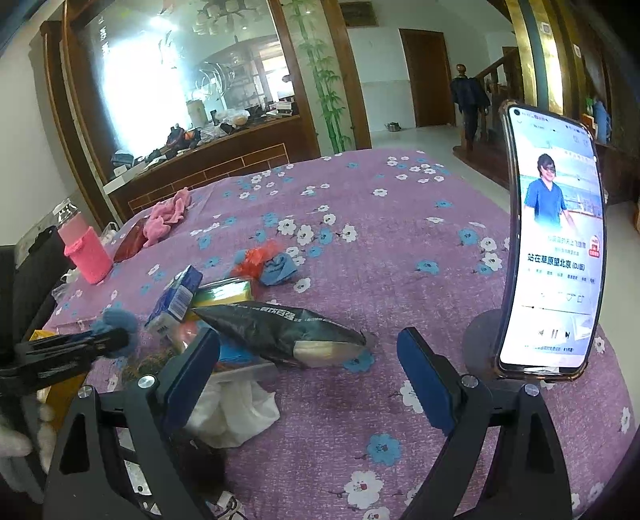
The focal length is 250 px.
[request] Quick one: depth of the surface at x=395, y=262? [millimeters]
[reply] Close to 233 millimeters.
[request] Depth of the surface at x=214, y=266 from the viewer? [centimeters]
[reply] 30.0 centimeters, roughly.
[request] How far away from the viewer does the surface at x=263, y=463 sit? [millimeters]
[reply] Somewhere near 118 millimeters.
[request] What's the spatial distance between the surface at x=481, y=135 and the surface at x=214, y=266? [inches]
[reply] I'd say 125.8 inches.
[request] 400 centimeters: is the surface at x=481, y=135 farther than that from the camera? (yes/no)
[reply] no
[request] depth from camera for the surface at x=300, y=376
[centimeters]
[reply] Around 16.6 centimeters.
